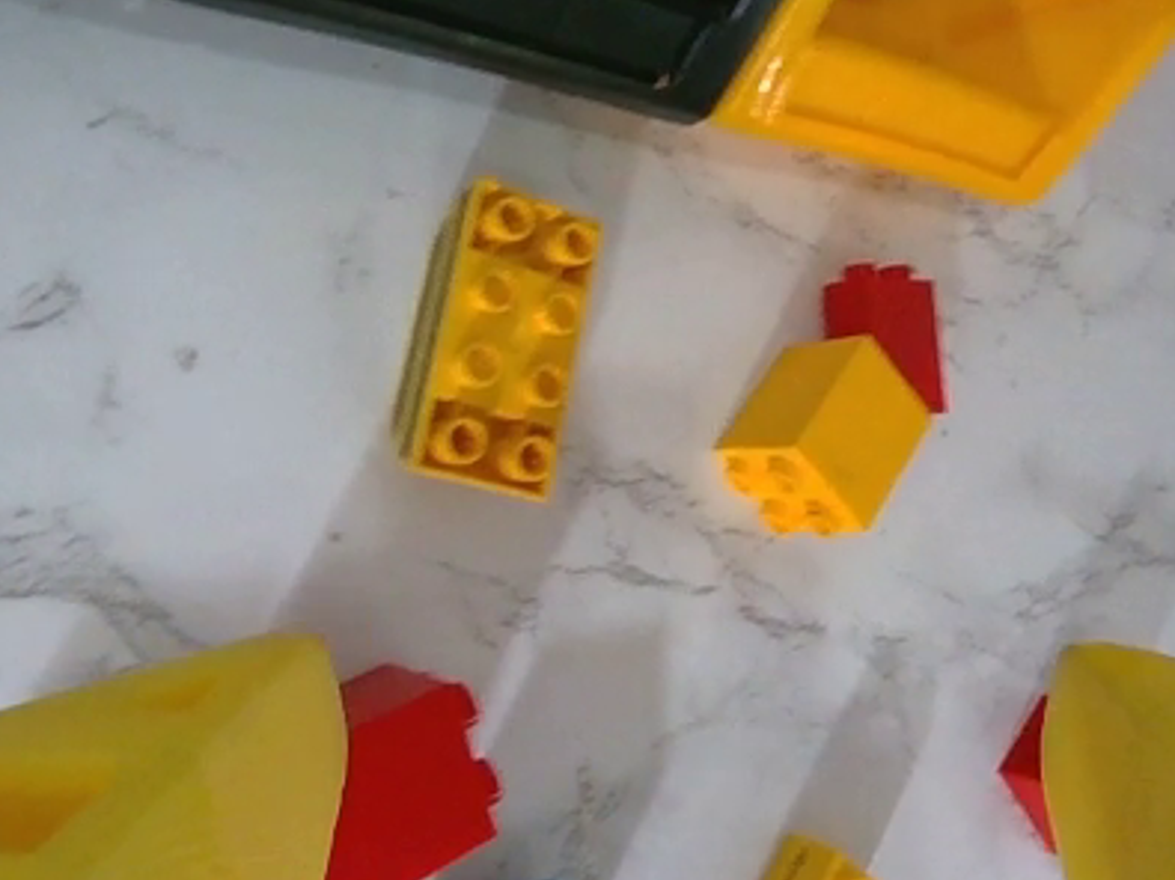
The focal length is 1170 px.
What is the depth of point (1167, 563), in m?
0.414
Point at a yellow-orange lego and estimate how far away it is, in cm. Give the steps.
Location: (513, 269)
Edge pixels: (467, 483), (525, 194)
Size in pixels = sqrt((525 - 467)^2 + (483 - 194)^2) = 295 px
Real size ≈ 6.2 cm
Depth = focal length * real size / size in pixels = 1170 * 6.2 / 295 = 24.6 cm
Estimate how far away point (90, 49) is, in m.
0.221
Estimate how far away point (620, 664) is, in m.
0.276
